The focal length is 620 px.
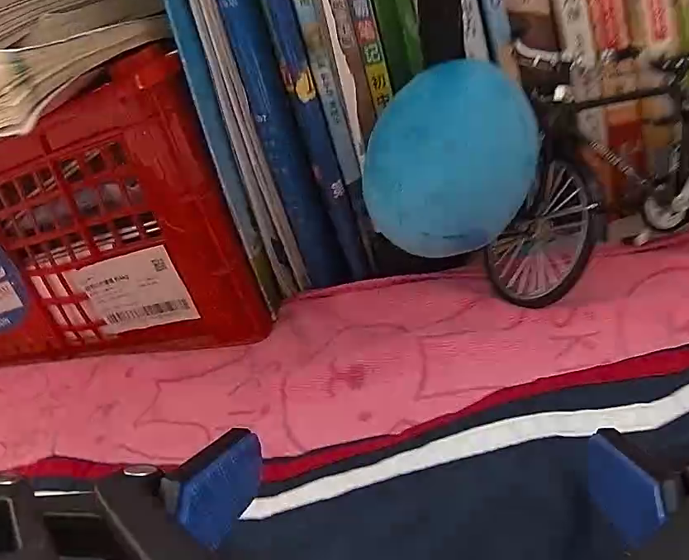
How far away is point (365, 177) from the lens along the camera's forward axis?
230 millimetres

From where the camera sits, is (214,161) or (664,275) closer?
(664,275)

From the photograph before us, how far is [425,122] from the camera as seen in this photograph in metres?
0.212

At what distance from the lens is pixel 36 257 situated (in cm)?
29.3

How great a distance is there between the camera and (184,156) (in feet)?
0.813

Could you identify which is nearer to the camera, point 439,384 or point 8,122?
point 8,122

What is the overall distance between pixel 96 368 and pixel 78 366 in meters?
0.016

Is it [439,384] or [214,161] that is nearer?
[439,384]

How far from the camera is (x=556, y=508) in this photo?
5.41 inches

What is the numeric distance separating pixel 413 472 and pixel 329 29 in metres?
0.167

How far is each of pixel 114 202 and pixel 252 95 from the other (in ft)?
0.262

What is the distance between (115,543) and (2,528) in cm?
1.9

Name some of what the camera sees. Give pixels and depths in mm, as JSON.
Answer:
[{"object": "pink cloth", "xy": [182, 385], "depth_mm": 261}, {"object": "red crate", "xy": [42, 253], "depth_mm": 290}, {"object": "navy garment", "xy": [447, 500], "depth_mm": 151}]

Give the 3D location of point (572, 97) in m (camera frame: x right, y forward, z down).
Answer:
(0.096, 0.244, -0.079)

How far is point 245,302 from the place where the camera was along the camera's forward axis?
276 mm

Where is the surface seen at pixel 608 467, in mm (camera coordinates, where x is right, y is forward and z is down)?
(54, 115, 39)

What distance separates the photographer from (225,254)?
26.9 cm

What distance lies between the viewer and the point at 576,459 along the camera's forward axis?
147 millimetres
